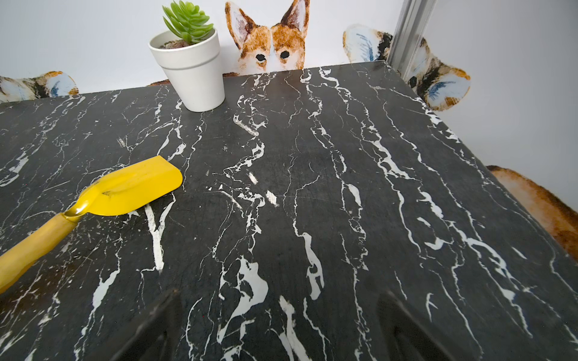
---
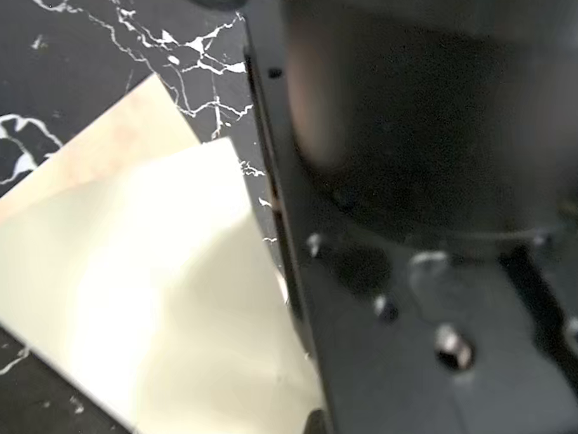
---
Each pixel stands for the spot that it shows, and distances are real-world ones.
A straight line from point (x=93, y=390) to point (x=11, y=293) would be 43 millimeters long.
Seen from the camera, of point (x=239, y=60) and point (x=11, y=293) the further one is point (x=239, y=60).
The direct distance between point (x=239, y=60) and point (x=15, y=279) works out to 151 millimeters.
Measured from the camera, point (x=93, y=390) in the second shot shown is 160 millimeters away.
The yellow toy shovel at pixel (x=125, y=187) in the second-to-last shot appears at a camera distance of 200 millimeters.
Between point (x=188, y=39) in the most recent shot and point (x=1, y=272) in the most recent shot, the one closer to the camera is point (x=1, y=272) in the most recent shot.
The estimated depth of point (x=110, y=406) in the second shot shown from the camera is 165 millimeters.
